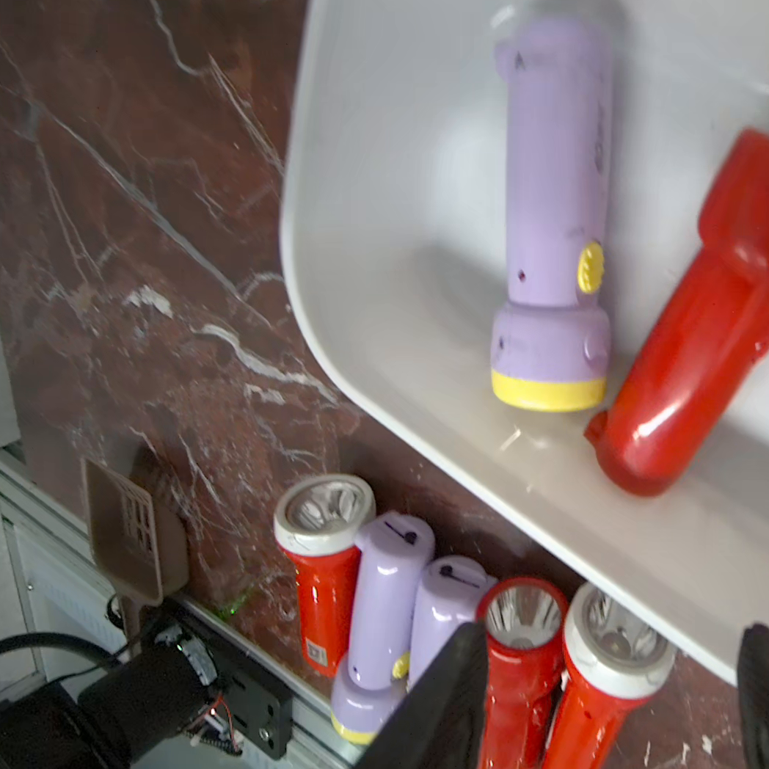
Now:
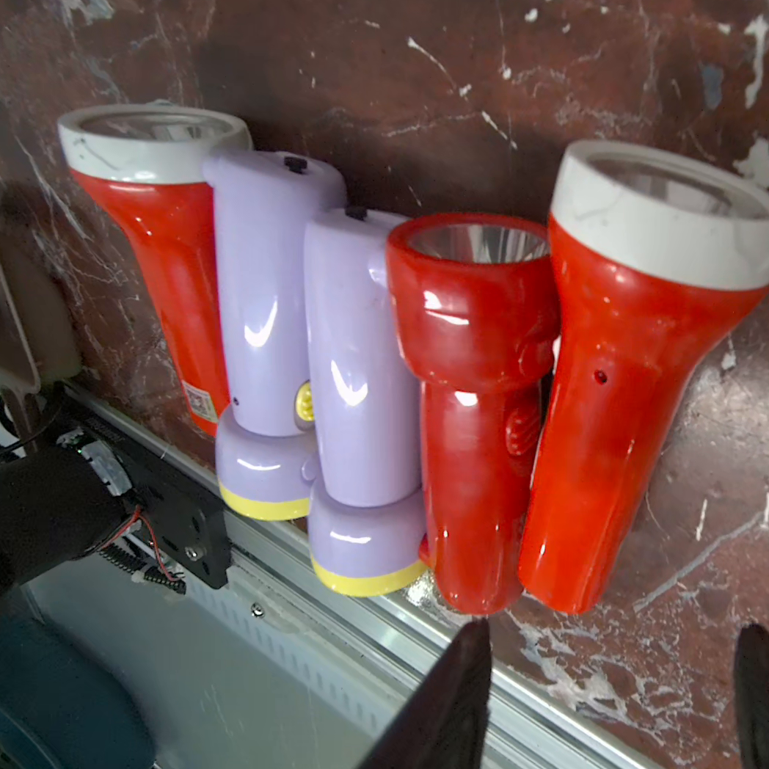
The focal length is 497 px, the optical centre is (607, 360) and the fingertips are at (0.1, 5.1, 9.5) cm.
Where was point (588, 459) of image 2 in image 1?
[575, 752]
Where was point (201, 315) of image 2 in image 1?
[336, 611]
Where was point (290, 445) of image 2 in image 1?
[384, 695]
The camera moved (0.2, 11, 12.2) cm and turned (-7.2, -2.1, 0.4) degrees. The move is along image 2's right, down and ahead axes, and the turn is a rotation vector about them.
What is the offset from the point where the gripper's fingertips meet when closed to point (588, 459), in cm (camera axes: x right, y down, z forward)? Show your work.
Same point in image 1: (575, 752)
Lens distortion: small, but non-square pixels can throw off triangulation
Depth ~ 11.9 cm
Right of the camera ~ -0.4 cm
Down from the camera ~ 2.2 cm
Offset = (right, down, depth) - fingertips = (-0.4, 2.2, 11.9) - (0.1, 5.1, 9.5) = (-0.5, -2.9, 2.4) cm
Between the fingers? no
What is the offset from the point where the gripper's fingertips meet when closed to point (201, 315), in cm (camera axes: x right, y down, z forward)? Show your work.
Same point in image 1: (336, 611)
Lens distortion: small, but non-square pixels can throw off triangulation
Depth ~ 17.9 cm
Right of the camera = (x - centre x) * depth / focal length = (201 - 607) * 17.9 / 497 = -14.6 cm
Down from the camera = (y - centre y) * depth / focal length = (315 - 360) * 17.9 / 497 = -1.6 cm
Offset = (right, down, depth) - fingertips = (-14.6, -1.6, 17.9) - (0.1, 5.1, 9.5) = (-14.7, -6.7, 8.4) cm
Between the fingers? no
